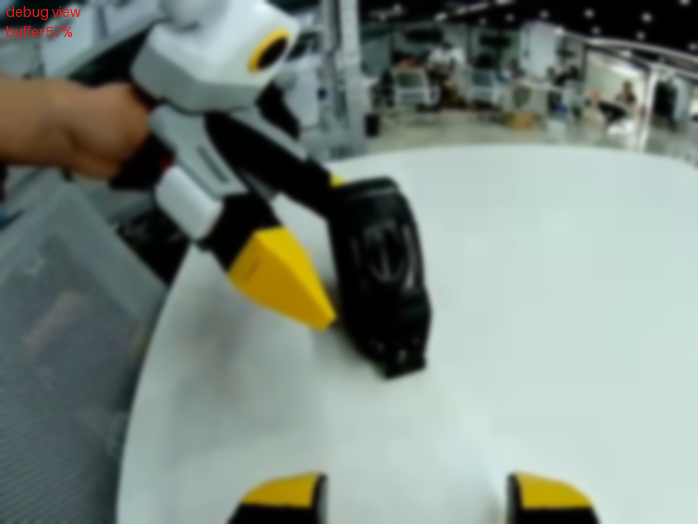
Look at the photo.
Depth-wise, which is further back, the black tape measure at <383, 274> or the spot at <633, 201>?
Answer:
The spot at <633, 201>.
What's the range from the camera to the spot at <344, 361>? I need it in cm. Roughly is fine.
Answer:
It's 19 cm away.
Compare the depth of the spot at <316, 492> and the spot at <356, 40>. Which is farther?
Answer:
the spot at <356, 40>
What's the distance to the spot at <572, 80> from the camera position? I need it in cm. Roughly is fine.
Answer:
The camera is 373 cm from the spot at <572, 80>.
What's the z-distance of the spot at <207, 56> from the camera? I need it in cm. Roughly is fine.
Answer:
I'd estimate 12 cm.
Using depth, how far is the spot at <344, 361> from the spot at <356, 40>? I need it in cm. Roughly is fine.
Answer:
Straight line: 89 cm.
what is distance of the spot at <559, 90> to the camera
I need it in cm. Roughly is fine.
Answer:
It's 365 cm away.
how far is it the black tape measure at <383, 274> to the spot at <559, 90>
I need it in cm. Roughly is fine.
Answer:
~512 cm
